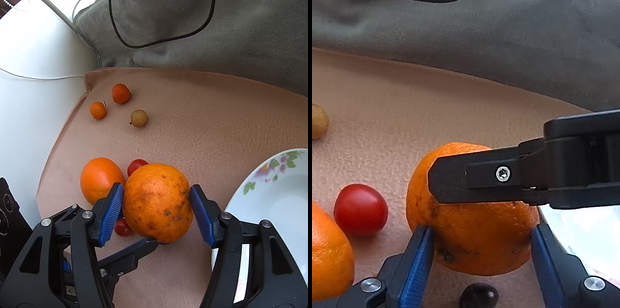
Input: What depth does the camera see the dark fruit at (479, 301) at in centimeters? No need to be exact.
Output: 14 cm
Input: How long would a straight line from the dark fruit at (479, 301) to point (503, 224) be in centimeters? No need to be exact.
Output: 6 cm
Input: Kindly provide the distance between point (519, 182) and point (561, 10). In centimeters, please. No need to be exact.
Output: 25 cm
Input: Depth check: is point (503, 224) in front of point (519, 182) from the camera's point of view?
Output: no
